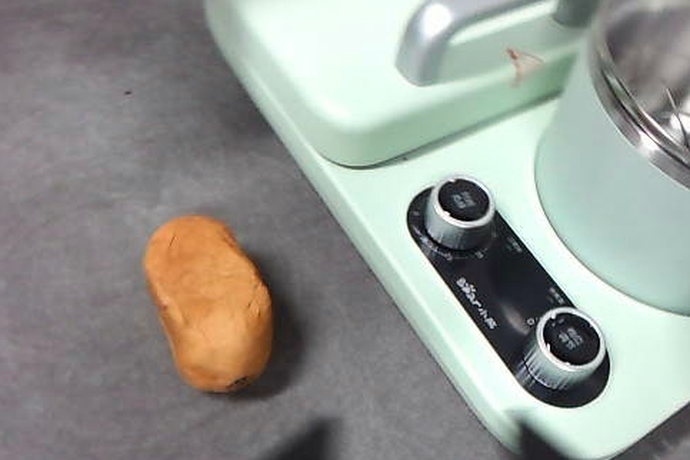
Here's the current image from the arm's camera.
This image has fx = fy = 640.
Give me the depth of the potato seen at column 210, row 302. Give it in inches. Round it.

Around 12 in.

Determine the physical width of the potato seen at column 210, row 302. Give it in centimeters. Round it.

I'd estimate 5 cm.

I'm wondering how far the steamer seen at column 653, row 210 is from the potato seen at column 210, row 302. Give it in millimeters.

I get 205 mm.

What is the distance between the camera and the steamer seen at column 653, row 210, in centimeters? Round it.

The steamer seen at column 653, row 210 sits about 28 cm away.

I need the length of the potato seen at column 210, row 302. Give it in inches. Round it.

4 in or so.

